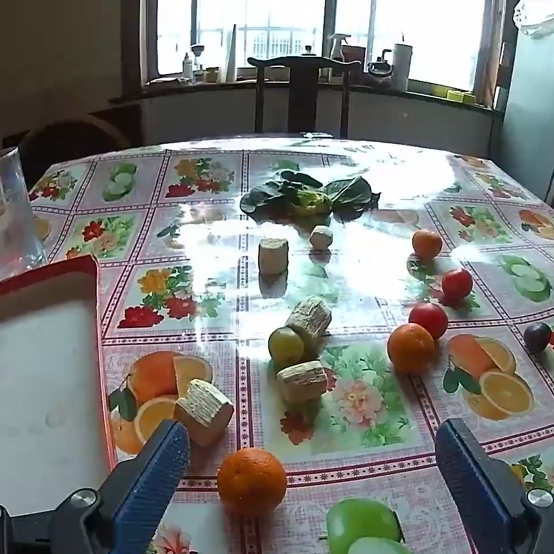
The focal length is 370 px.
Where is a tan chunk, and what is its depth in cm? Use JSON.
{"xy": [205, 412], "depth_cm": 19.5}
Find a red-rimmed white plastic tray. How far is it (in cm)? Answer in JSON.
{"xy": [5, 412], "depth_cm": 20.0}
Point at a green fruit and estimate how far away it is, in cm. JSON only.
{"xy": [357, 517], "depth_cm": 18.1}
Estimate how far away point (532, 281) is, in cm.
35.8
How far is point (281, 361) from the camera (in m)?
0.256
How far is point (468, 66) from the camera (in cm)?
143.7
